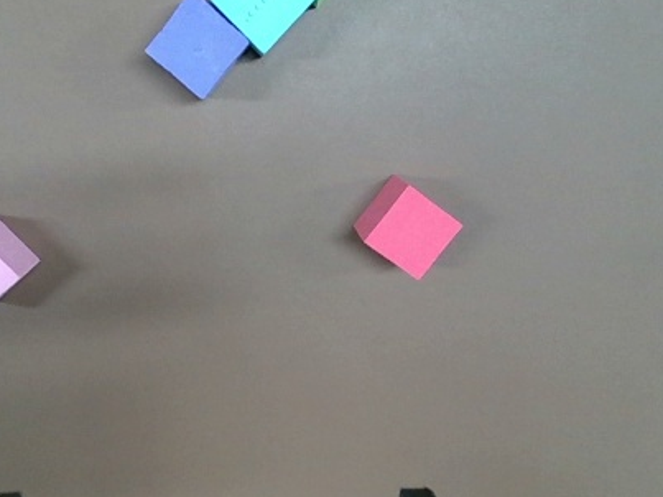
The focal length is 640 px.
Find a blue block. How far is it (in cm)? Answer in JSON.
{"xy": [198, 45], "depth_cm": 49.0}
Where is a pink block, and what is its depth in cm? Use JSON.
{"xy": [403, 224], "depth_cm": 53.0}
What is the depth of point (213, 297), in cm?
60.9
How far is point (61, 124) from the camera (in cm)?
56.3
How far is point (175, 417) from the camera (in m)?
0.646
